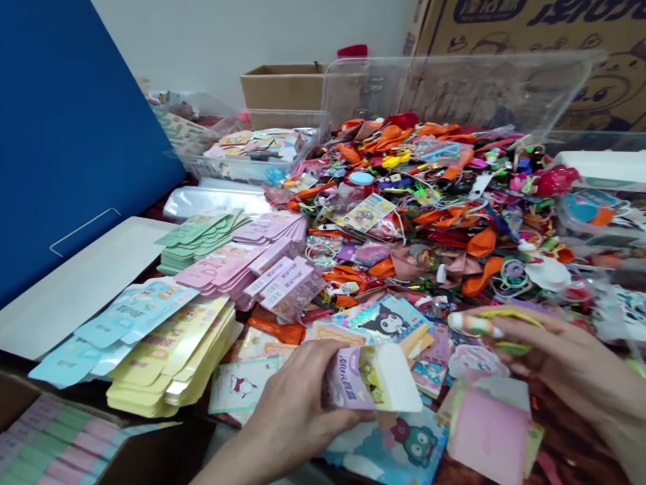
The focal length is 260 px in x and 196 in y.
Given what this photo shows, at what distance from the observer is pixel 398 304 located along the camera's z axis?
406mm

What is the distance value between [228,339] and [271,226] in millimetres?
252

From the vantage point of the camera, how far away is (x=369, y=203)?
48.1cm

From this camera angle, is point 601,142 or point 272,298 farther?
point 601,142

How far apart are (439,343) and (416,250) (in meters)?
0.175

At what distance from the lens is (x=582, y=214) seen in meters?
0.478

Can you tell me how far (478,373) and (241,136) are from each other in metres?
0.850

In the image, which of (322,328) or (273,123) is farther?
(273,123)

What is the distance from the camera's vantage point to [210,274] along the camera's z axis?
0.375 metres

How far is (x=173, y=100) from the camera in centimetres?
90.1

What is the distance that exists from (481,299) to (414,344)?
168 mm

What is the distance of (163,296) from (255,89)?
0.856 meters

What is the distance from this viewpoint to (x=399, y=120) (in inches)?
21.88

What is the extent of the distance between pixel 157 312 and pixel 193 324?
51 millimetres

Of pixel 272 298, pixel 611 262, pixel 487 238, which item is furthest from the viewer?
pixel 611 262

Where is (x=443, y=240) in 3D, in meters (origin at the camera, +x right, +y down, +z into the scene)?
(0.200, -0.008, 0.474)

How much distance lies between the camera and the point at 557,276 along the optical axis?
0.449 metres

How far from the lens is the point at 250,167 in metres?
0.591

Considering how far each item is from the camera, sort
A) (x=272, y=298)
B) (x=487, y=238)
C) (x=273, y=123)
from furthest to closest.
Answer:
(x=273, y=123), (x=487, y=238), (x=272, y=298)

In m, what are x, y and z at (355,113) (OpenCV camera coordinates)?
(0.085, -0.471, 0.684)

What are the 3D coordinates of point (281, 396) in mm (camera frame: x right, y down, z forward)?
(-41, 187, 256)

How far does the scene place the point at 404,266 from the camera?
1.427 ft
